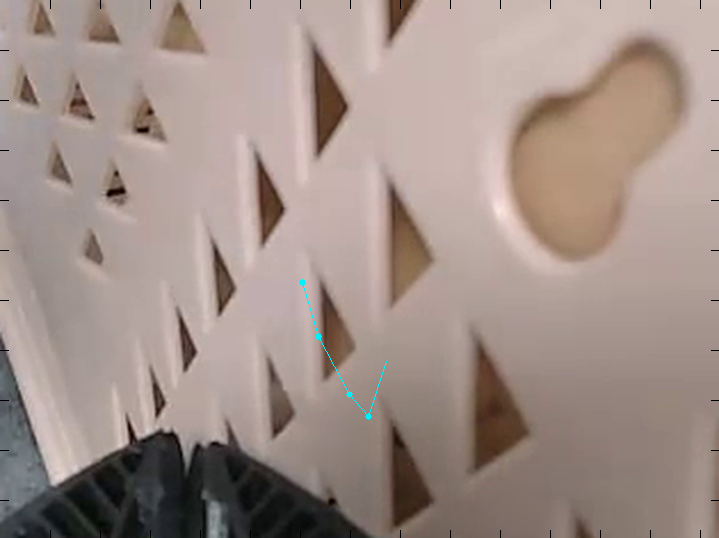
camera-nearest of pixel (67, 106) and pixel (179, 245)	pixel (179, 245)
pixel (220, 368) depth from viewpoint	0.132 m
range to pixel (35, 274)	0.189 m
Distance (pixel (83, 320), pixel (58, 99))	0.038 m
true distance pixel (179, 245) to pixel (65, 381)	0.063 m
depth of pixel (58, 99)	0.160 m
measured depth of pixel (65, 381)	0.185 m
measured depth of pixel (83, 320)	0.172 m
